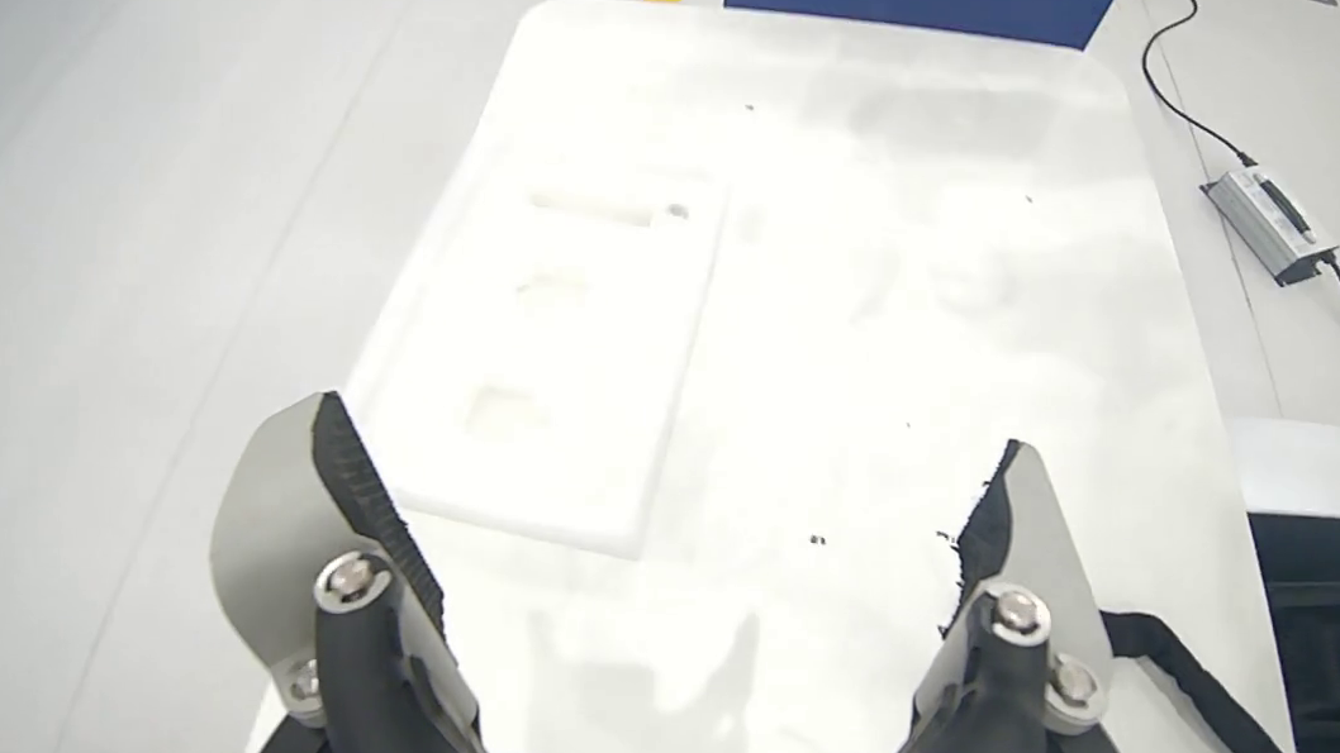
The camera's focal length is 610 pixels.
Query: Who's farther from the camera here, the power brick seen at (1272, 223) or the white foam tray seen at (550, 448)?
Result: power brick
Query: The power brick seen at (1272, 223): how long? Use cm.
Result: 28.9
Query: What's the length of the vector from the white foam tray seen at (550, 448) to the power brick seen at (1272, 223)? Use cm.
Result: 163.3
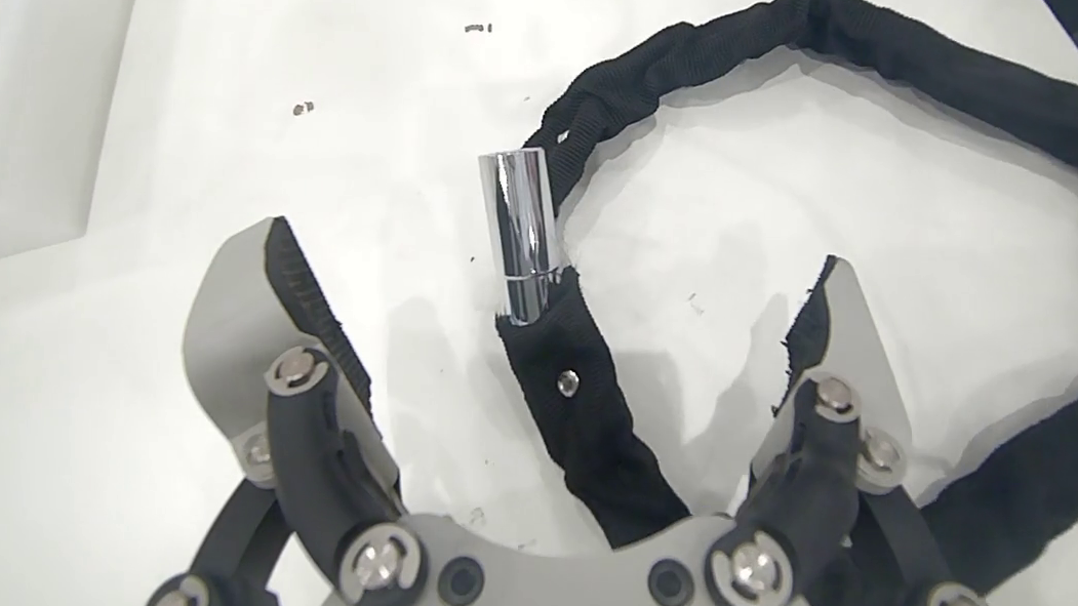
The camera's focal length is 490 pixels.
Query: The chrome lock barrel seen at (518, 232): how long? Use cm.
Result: 4.3
